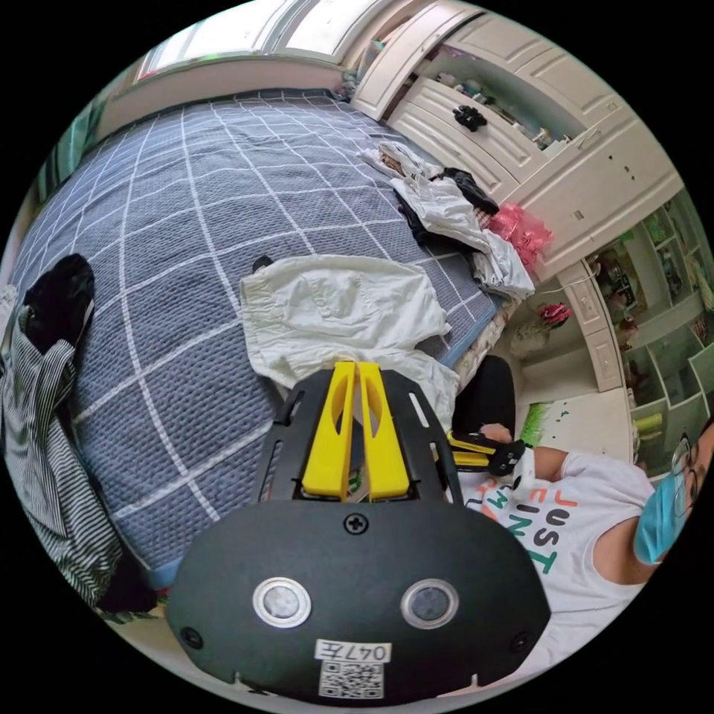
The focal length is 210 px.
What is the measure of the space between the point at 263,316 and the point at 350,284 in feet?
0.544

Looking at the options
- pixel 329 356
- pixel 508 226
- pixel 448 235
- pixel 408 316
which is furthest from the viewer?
pixel 508 226

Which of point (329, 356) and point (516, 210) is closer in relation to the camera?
point (329, 356)

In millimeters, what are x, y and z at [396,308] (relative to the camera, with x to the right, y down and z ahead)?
(72, -104, 397)

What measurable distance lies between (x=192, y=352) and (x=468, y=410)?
1.914 feet

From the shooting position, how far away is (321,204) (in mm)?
424

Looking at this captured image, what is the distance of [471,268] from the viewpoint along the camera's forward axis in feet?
2.039

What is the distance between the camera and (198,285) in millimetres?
259

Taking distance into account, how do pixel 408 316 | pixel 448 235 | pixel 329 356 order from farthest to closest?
1. pixel 448 235
2. pixel 408 316
3. pixel 329 356

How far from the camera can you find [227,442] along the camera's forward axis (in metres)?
0.221

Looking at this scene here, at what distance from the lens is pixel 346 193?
1.559 feet

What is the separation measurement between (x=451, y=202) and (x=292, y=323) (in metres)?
0.666

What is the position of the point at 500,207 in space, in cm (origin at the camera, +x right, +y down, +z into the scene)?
(66.2, -71.7, 67.5)

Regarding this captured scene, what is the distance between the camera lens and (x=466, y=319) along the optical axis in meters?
0.516

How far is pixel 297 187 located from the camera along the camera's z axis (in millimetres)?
411

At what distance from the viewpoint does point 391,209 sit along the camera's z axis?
0.534 m

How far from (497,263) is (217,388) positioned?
2.686 ft

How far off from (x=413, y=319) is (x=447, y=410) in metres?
0.191

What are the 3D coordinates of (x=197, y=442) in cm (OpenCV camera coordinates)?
(-20.3, 10.2, 20.4)

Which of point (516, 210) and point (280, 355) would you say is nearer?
point (280, 355)

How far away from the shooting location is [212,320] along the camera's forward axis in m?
0.257

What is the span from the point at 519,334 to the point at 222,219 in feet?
6.129

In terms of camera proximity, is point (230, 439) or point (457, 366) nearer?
point (230, 439)
